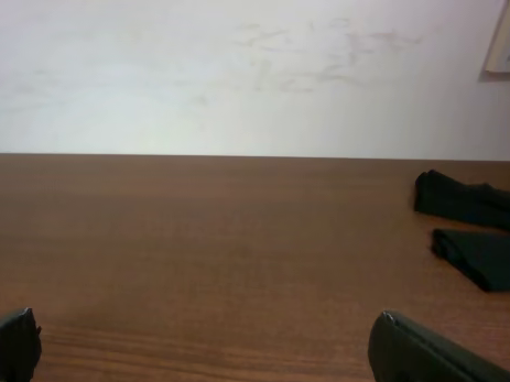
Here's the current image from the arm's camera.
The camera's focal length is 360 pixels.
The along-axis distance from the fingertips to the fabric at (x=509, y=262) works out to 226mm.
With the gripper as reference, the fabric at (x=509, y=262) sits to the right.
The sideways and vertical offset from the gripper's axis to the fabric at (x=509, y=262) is 305mm to the right and 136mm down.
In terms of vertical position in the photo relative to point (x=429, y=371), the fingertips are further up.
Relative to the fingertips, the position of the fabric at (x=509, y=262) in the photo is higher.
